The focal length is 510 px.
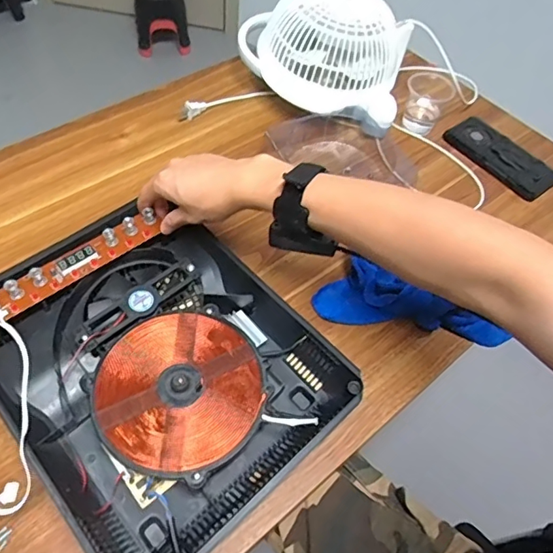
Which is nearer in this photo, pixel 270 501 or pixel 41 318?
pixel 270 501

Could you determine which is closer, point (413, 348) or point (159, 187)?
point (159, 187)

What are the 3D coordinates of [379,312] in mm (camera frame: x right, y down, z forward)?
(118, 40, 588)

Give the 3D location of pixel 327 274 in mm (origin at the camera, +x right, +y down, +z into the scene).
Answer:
(63, -3, 627)

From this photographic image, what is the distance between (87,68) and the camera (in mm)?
2285

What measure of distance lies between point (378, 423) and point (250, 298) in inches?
7.24

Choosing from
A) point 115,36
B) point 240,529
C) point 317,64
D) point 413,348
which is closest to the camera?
point 240,529

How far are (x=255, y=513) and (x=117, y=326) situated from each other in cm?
22.1

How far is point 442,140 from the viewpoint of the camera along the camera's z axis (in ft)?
2.585

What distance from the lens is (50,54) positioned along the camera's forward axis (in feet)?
7.378

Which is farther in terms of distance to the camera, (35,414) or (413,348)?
(413,348)

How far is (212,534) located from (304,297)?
0.266 meters

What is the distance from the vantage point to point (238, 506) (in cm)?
46.7

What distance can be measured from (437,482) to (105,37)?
7.364ft

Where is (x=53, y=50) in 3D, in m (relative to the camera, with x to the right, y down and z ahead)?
(-1.010, -1.022, 2.245)

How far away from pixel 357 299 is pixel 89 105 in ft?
7.079

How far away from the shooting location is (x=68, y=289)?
20.93 inches

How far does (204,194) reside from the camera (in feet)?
1.616

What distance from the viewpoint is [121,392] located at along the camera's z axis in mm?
466

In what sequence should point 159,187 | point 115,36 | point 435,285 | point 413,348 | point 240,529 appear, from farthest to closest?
point 115,36 → point 413,348 → point 159,187 → point 240,529 → point 435,285

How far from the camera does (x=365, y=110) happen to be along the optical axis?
75.1 centimetres

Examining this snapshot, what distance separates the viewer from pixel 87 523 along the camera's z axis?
43.5 centimetres

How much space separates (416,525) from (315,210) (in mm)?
413
